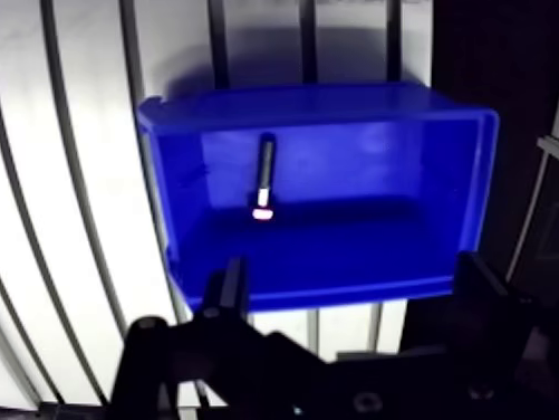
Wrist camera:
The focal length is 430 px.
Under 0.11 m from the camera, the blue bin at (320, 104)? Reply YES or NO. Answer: NO.
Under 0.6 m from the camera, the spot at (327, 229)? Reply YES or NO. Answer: YES.
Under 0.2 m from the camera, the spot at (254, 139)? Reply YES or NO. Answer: NO.
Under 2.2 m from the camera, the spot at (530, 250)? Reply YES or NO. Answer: YES.
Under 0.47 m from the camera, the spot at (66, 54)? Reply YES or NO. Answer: YES.
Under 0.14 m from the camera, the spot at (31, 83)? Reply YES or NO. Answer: NO.
